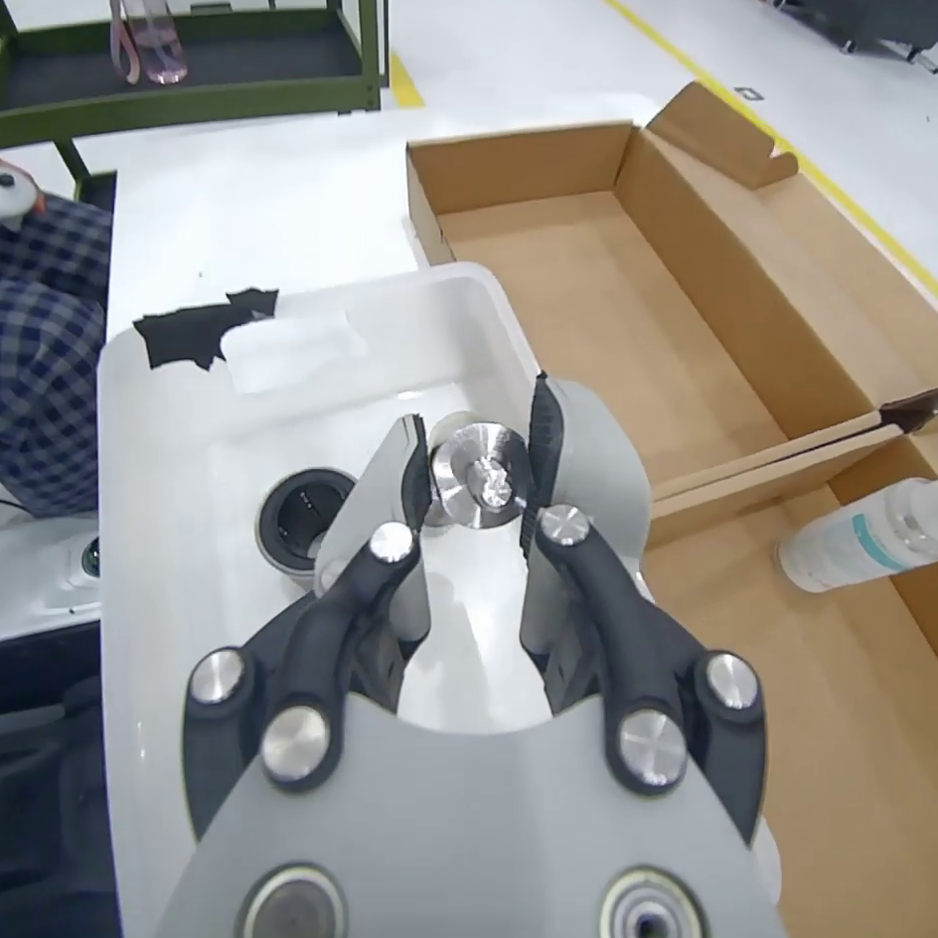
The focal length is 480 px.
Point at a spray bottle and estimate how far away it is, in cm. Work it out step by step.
Location: (889, 530)
Edge pixels: (892, 484), (920, 567)
Size in pixels = sqrt((920 - 892)^2 + (567 - 484)^2) = 88 px
Physical size: about 4.2 cm
Distance from the camera = focal length * physical size / size in pixels = 480 * 4.2 / 88 = 22.9 cm
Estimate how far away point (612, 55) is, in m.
2.09
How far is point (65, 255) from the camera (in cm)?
47.3
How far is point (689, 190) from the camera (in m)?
0.38
